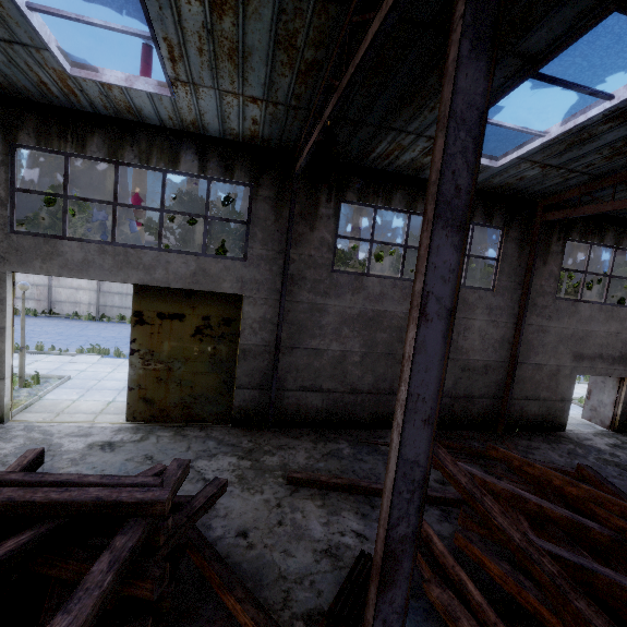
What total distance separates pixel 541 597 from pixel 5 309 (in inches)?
477

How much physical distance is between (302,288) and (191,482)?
5528 mm

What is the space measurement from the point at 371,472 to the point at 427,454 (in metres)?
7.10

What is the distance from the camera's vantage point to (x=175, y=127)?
882 cm

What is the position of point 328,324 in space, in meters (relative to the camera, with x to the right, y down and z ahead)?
(0.46, 0.33, 10.37)

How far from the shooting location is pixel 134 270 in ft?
30.0

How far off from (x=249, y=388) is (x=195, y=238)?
20386 millimetres

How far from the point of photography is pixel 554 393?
1235 cm

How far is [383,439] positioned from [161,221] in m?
8.76

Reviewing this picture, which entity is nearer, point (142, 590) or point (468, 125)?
point (468, 125)

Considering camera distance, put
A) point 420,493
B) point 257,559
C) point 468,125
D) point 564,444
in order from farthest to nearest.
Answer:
1. point 564,444
2. point 257,559
3. point 420,493
4. point 468,125

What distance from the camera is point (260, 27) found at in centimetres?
538

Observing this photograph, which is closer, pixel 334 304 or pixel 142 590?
pixel 142 590

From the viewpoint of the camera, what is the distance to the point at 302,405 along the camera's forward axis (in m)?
10.5

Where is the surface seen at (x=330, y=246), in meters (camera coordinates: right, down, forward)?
(0.51, -1.92, 10.06)

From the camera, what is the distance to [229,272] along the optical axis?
379 inches

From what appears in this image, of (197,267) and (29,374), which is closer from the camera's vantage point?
(197,267)

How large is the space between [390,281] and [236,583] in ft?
26.7

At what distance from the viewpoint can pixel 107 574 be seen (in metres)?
3.31

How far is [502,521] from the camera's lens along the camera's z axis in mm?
4739

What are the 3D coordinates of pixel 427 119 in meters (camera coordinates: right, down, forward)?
(2.42, -4.10, 7.32)

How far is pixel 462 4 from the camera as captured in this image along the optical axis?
1.89 m

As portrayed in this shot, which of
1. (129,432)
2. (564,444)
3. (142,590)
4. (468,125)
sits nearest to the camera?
(468,125)
